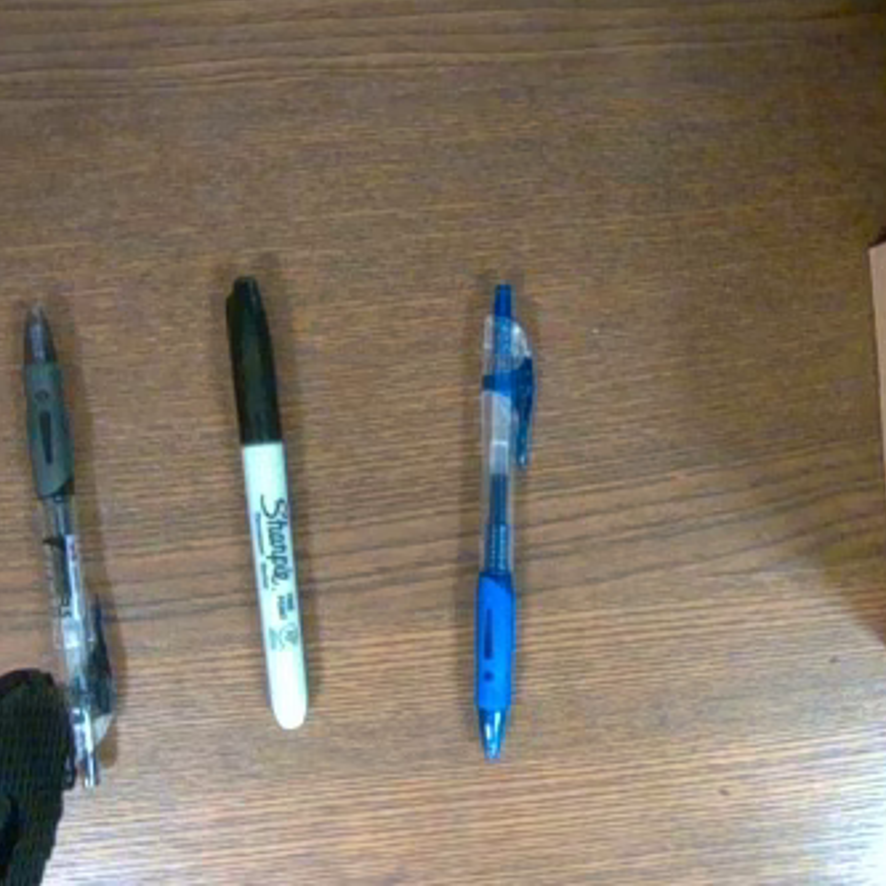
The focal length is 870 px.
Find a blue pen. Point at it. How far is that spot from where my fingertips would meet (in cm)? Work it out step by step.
Where the fingertips would meet: pixel (493, 715), depth ≈ 9.5 cm
Blue pen: pixel (509, 365), depth ≈ 26.5 cm
Ahead = object depth - fingertip depth = 26.5 - 9.5 = 17.0 cm
Right of the fingertips ≈ 0.3 cm
Down from the fingertips ≈ -4.7 cm
Distance = sqrt(ahead^2 + right^2 + down^2) = sqrt(17.0^2 + 0.3^2 + (-4.7)^2) = 17.6 cm
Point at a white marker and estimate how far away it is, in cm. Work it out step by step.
Pixel: (248, 328)
Opposite edges: (243, 278), (293, 727)
Apparent size = sqrt((293 - 243)^2 + (727 - 278)^2) = 452 px
Real size ≈ 13.7 cm
Distance from the camera = focal length * real size / apparent size = 870 * 13.7 / 452 = 26.4 cm
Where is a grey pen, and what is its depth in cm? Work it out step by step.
Pixel: (78, 618)
Opposite edges: (34, 310), (100, 779)
Apparent size = sqrt((100 - 34)^2 + (779 - 310)^2) = 474 px
Real size ≈ 14.5 cm
Distance from the camera = focal length * real size / apparent size = 870 * 14.5 / 474 = 26.6 cm
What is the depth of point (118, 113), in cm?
26.8
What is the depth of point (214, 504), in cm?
26.7
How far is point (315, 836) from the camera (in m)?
0.266
